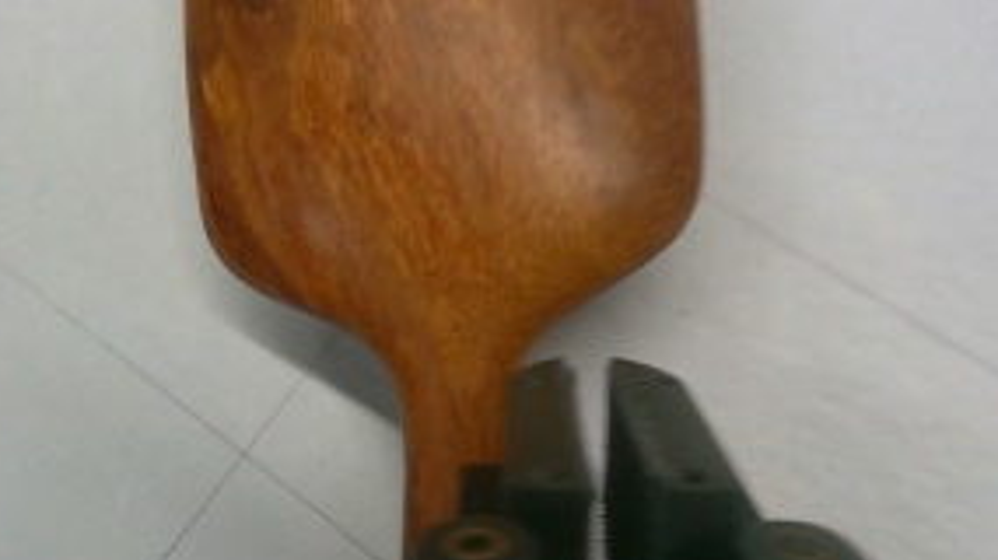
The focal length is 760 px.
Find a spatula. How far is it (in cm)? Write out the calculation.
Position in the image: (449, 110)
Opposite edges: (225, 260), (646, 260)
Apparent size = 646 - 225 = 421 px
Physical size ≈ 5.5 cm
Distance = focal length * physical size / apparent size = 760 * 5.5 / 421 = 9.9 cm
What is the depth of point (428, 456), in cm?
9.8
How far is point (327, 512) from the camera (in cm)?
14.3
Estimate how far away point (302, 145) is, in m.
0.096
